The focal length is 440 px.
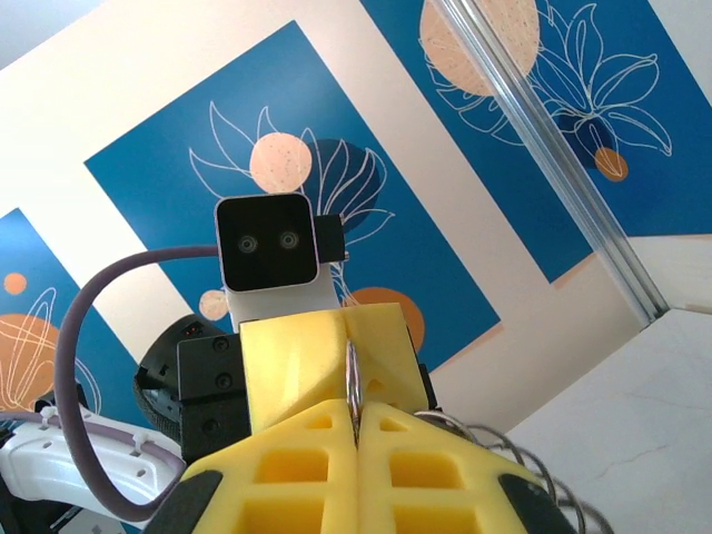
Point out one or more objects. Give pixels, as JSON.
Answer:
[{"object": "keyring", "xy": [352, 379]}]

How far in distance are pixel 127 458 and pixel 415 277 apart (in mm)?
524

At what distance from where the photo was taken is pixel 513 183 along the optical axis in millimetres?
749

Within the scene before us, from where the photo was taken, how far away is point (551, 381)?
0.763 m

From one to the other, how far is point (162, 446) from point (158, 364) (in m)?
0.107

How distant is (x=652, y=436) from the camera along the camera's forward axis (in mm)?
517

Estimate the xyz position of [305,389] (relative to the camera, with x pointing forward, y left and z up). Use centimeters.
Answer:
(10.4, 1.2, -2.9)

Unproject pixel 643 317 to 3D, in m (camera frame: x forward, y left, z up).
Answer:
(0.767, -0.513, -0.090)

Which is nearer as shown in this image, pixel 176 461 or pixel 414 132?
pixel 176 461

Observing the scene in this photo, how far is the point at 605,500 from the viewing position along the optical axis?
0.481 meters

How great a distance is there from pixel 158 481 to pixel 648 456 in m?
0.517

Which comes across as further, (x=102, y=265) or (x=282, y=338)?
(x=102, y=265)

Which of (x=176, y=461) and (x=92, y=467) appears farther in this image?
(x=176, y=461)

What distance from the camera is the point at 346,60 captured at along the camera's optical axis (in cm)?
72.3

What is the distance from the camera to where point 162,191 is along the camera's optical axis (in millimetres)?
705

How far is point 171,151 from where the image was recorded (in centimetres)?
70.5

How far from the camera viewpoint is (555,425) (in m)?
0.638

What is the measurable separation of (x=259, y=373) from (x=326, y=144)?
0.653 m
